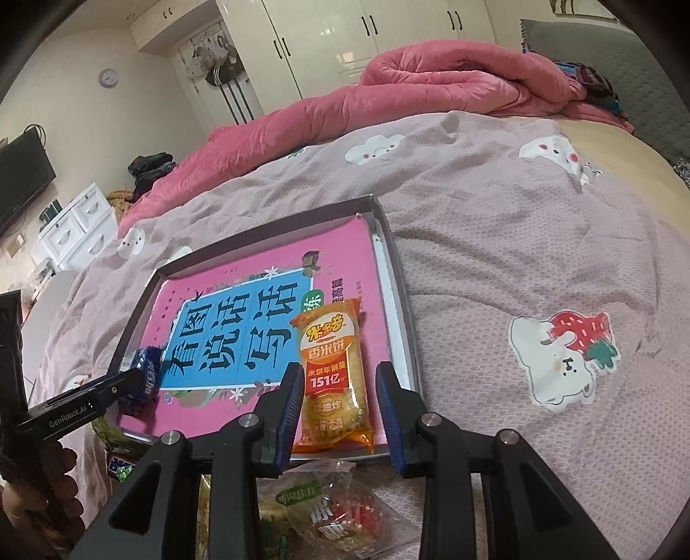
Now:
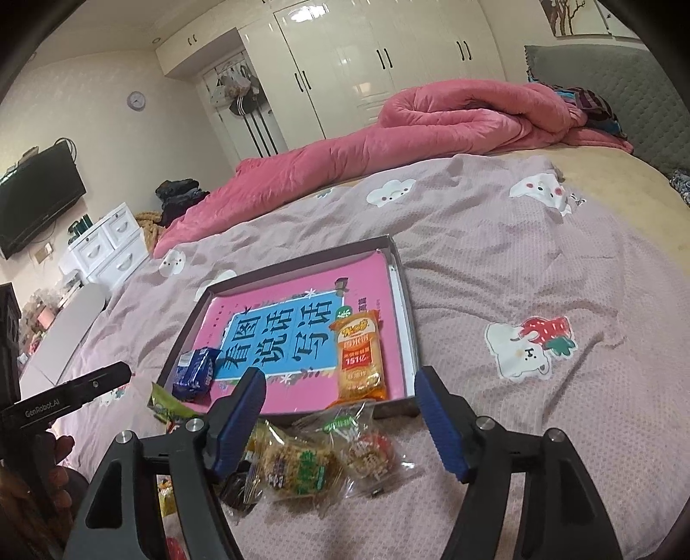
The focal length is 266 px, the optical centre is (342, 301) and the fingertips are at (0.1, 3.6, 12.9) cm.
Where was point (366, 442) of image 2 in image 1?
[341, 522]
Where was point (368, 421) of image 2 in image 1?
[343, 493]
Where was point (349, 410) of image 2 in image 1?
[317, 475]
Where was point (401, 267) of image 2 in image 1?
[389, 236]
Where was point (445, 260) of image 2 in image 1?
[450, 228]
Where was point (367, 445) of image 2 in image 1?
[343, 525]
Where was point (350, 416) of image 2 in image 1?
[318, 484]
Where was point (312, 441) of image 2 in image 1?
[266, 505]
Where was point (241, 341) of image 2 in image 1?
[189, 337]
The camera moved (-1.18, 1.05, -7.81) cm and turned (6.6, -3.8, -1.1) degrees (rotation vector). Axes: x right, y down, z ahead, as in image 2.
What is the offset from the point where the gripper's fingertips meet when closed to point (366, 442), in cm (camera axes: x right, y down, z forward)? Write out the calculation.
In image 1: (341, 522)
Lens distortion: too large to triangulate
Estimated depth ≈ 14.7 cm
Right of the camera ≈ 1.5 cm
Down from the camera ≈ 8.7 cm
From the fingertips = (right, down, depth) - fingertips = (1.5, 8.7, 14.7) - (0.1, 3.6, 12.9) = (1.4, 5.1, 1.8) cm
Between the fingers? no
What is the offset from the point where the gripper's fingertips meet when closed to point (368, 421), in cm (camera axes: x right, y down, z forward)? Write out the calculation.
In image 1: (343, 493)
Lens distortion: too large to triangulate
Estimated depth ≈ 15.6 cm
Right of the camera ≈ 1.7 cm
Down from the camera ≈ 7.7 cm
From the fingertips = (right, down, depth) - fingertips = (1.7, 7.7, 15.6) - (0.1, 3.6, 12.9) = (1.6, 4.1, 2.7) cm
Between the fingers? no
